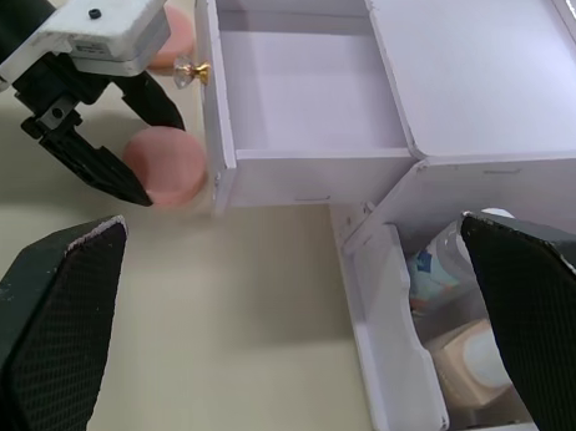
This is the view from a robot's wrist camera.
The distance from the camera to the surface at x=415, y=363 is 9.8 in.
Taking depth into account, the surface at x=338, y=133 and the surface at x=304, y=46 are 2.6 in apart.
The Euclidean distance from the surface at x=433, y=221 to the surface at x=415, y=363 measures 3.1 in.
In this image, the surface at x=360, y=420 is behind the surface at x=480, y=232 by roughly 7.4 in.
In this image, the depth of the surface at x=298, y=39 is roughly 11.9 in.
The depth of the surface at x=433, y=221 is 11.0 in.
